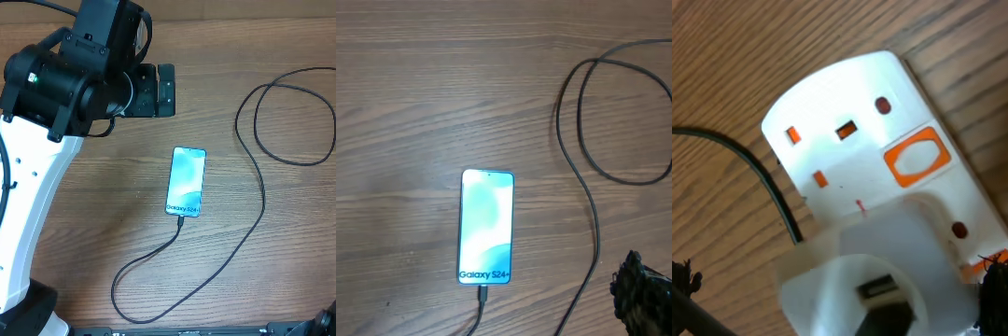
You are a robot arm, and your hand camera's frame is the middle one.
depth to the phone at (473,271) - 0.420 metres.
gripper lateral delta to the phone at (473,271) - 0.007 metres left.
